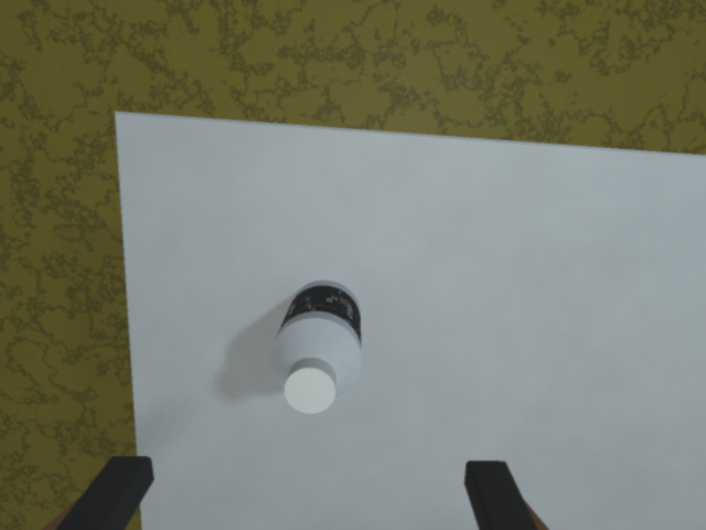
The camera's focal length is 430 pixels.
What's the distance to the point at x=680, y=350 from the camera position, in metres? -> roughly 0.378 m
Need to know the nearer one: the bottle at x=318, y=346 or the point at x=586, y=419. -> the bottle at x=318, y=346
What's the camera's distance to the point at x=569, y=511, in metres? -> roughly 0.423 m
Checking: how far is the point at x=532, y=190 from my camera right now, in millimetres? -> roughly 344 mm
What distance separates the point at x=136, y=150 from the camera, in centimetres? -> roughly 33.9 cm
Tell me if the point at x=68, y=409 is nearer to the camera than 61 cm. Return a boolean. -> false
